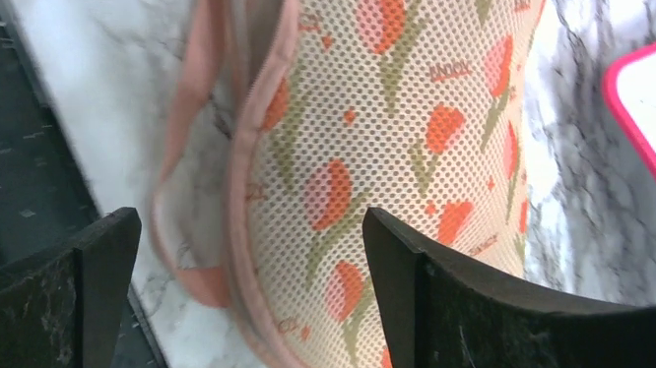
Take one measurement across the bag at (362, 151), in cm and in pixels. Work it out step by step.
Actual size ≈ 18.5 cm
Opposite edges: (168, 130), (524, 169)
Apparent size = √((524 − 168)² + (169 − 130)²) = 358 px
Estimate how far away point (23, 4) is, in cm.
17.4
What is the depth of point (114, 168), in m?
0.20
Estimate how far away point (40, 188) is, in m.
0.19
